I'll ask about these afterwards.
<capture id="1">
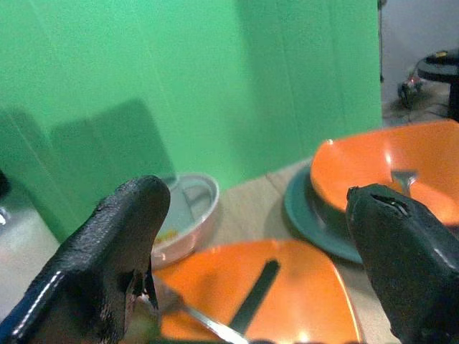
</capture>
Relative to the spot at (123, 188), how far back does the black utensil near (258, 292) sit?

Approximately 170 millimetres.

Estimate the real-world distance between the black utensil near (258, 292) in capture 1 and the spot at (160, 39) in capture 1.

Approximately 303 millimetres.

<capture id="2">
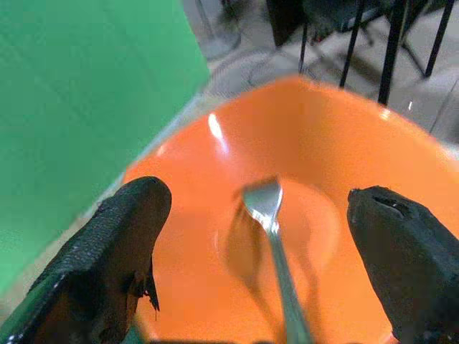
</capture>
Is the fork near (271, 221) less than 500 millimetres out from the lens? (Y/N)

Y.

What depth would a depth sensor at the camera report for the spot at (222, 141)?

Approximately 227 millimetres.

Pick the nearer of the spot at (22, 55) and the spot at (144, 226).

The spot at (144, 226).

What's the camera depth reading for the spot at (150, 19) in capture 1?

Approximately 341 millimetres.

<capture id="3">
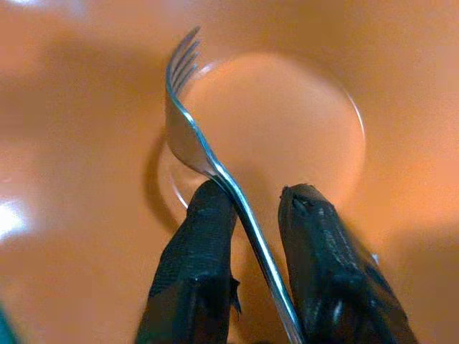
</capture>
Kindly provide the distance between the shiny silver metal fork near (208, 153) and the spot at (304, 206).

Approximately 34 millimetres.

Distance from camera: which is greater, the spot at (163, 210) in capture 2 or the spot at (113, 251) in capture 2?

The spot at (163, 210) in capture 2.

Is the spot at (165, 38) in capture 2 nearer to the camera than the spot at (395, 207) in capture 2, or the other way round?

The spot at (395, 207) in capture 2.

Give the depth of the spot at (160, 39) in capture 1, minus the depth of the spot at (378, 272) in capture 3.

290 millimetres.

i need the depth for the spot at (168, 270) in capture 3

Approximately 63 millimetres.

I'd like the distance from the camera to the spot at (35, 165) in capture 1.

Approximately 360 millimetres.

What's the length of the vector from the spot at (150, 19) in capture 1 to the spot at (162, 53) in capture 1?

Approximately 39 millimetres.

